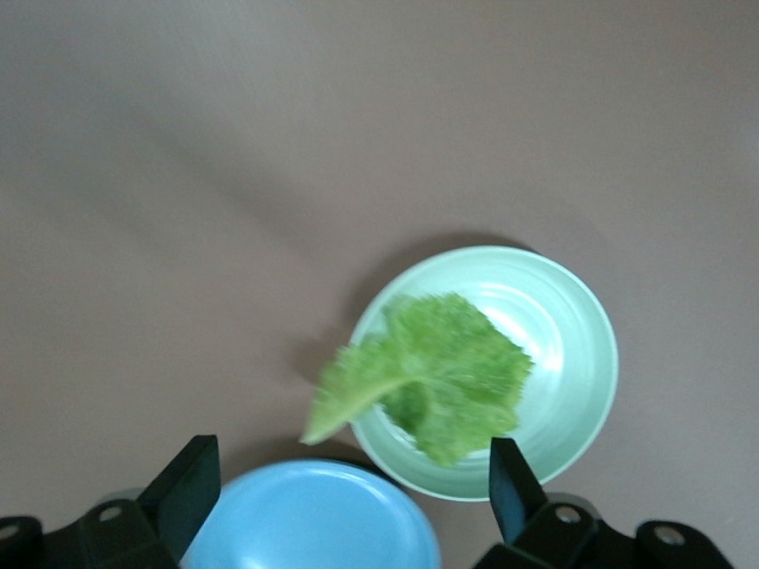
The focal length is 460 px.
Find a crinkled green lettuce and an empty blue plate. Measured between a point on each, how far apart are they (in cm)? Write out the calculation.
Crinkled green lettuce: at (437, 372), depth ≈ 33.5 cm
Empty blue plate: at (311, 523), depth ≈ 37.6 cm
Offset across the image ≈ 16.4 cm
Depth offset = 37.6 - 33.5 = 4.1 cm
Straight-line distance = sqrt(offset across the image^2 + depth offset^2) = sqrt(16.4^2 + 4.1^2) = 16.9 cm
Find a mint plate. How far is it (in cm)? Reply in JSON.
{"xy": [569, 344], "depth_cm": 34.7}
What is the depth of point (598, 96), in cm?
31.9
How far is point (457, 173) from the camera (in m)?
0.33
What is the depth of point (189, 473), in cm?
12.8
